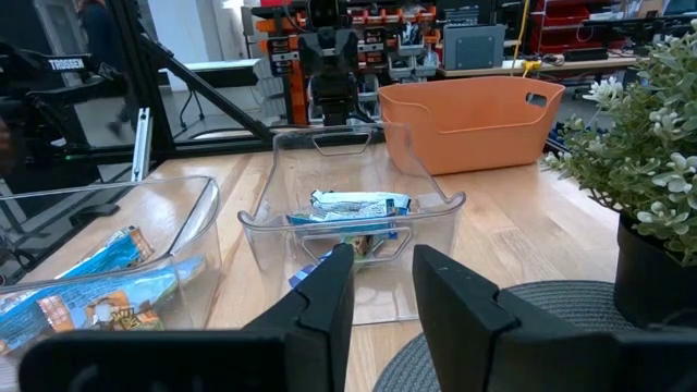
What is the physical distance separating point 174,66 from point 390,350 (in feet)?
2.07

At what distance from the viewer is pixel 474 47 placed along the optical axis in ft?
6.68

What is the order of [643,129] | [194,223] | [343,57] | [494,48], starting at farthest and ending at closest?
[494,48]
[343,57]
[194,223]
[643,129]

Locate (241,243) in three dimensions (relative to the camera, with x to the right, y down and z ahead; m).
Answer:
(-0.130, 0.055, 0.423)

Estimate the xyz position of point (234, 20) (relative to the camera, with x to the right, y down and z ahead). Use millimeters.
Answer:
(-1403, -2156, 4291)

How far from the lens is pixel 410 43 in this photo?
200.5 centimetres

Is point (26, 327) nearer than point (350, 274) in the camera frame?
No

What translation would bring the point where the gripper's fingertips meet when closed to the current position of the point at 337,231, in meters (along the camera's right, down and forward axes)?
(-0.019, 0.004, 0.123)

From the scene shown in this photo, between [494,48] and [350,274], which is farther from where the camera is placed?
[494,48]

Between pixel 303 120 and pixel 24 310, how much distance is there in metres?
2.35

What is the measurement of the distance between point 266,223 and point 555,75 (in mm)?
2529

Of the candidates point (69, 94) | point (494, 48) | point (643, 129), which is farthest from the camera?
point (494, 48)

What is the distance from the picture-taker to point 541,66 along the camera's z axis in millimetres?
2063

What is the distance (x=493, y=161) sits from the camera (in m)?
0.54

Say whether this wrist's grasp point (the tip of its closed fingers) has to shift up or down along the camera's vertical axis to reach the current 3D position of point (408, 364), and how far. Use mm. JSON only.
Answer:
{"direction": "down", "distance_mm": 103}

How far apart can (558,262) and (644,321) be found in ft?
0.30

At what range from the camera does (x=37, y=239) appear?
1.389ft

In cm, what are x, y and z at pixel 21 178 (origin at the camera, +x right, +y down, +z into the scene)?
(-65.4, -3.9, 70.0)

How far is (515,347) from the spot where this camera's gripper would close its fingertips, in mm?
57

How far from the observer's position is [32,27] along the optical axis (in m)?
2.20

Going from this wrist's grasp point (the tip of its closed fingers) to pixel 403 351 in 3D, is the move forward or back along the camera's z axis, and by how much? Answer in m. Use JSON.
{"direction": "forward", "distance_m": 0.158}

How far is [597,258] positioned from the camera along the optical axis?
0.35 metres

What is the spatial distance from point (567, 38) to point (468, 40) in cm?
263.8

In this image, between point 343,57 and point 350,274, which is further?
point 343,57

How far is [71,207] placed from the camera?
1.318 feet

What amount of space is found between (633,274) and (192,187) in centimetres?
38.2

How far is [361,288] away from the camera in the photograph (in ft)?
0.90
